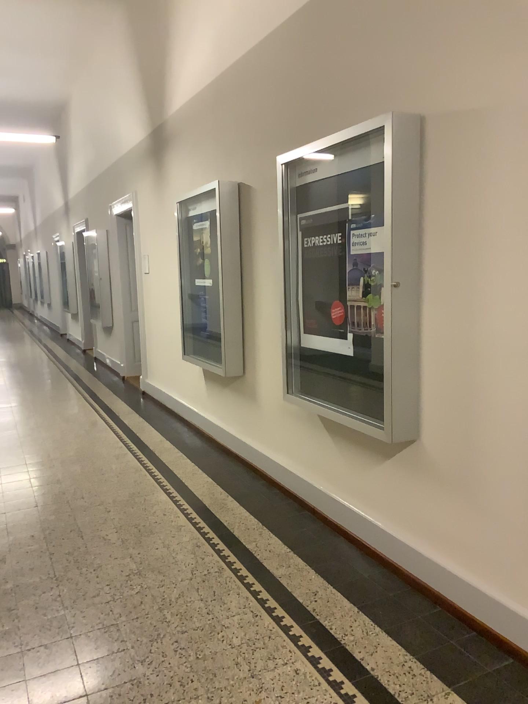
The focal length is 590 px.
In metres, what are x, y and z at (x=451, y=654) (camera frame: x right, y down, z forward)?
(0.75, 1.23, 2.32)

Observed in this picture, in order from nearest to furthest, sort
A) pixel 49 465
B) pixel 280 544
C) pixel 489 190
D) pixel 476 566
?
pixel 489 190 < pixel 476 566 < pixel 280 544 < pixel 49 465

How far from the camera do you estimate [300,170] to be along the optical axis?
3.38m

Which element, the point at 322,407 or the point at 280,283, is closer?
the point at 322,407

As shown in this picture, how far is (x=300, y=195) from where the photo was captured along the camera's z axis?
3.43 m

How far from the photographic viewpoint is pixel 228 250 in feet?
14.9

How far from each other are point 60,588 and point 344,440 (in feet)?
5.51

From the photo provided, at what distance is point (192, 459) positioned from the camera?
490cm

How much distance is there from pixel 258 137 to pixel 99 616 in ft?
10.1

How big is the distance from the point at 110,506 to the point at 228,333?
1.60 metres

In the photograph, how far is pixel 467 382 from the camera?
246cm

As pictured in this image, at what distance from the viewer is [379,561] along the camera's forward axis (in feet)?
10.1

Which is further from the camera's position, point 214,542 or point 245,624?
point 214,542

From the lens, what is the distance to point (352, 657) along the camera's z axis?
232 cm

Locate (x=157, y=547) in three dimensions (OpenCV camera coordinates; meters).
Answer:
(-0.60, 1.14, 3.30)

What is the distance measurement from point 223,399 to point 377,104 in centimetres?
281

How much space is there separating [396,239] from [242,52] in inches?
93.5

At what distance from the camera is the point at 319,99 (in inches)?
129

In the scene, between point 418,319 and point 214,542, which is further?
point 214,542

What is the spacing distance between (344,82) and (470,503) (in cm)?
217

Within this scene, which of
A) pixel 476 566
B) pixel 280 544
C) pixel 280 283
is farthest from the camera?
pixel 280 283

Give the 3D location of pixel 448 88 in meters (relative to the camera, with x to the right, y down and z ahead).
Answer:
(0.76, -1.06, 2.41)

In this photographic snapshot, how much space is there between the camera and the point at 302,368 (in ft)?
11.9
